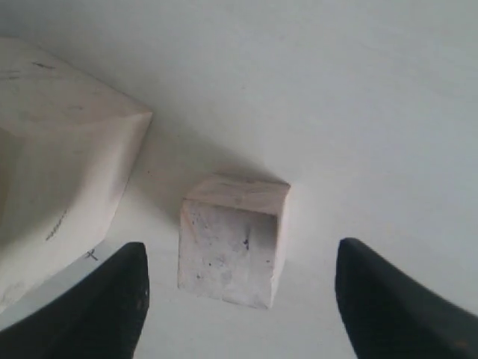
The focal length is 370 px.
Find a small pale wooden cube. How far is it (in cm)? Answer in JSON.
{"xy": [231, 235], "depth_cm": 13.7}
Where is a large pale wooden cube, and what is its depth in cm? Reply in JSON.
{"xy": [72, 132], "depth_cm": 12.7}
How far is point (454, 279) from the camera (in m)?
0.158
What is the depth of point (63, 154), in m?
0.128
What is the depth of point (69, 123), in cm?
12.8
